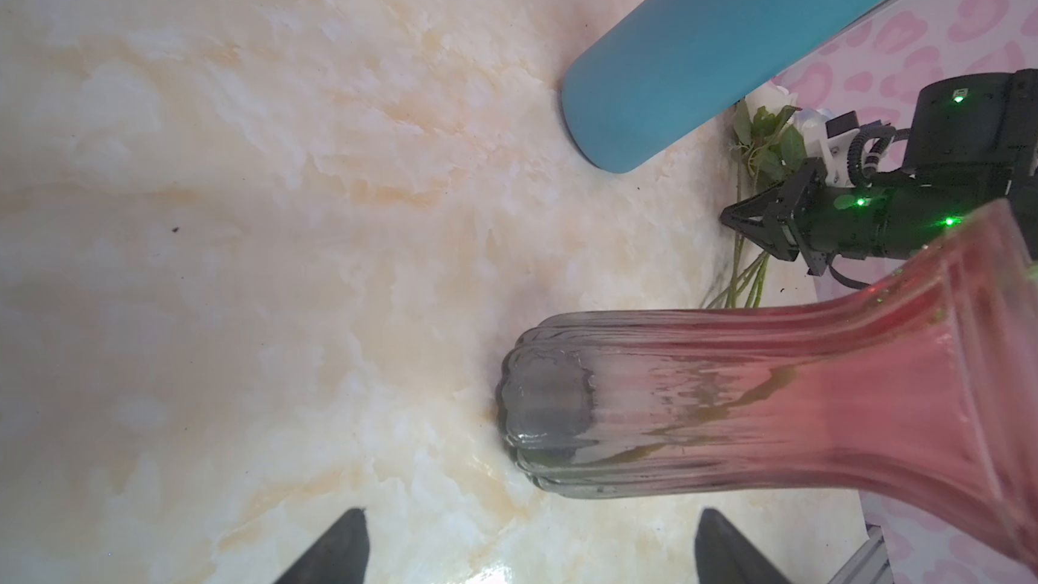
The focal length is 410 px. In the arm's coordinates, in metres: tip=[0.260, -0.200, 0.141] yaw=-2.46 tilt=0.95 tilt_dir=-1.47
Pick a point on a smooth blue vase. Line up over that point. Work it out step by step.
Smooth blue vase: at (758, 0)
Going straight down, the gripper lands at: (354, 481)
Offset right in the picture ~ 0.147 m
Offset up in the picture ~ 0.236 m
Picture right, in the arm's axes = (cos(yaw), sin(yaw)) = (cos(-2.46), sin(-2.46)) = (-0.777, -0.630)
Picture up, in the arm's axes = (-sin(yaw), cos(yaw)) = (0.630, -0.777)
Move = offset right * picture right + offset up * picture up = 0.147 * (-0.777, -0.630) + 0.236 * (0.630, -0.777) = (0.034, -0.276) m
Goal = tip + move = (0.260, -0.200) + (0.034, -0.276) = (0.294, -0.476) m
Distance to move = sqrt(0.034**2 + (-0.276)**2) = 0.278 m
Lined up to begin with (within 0.02 m)? 0.278 >= 0.02, so no
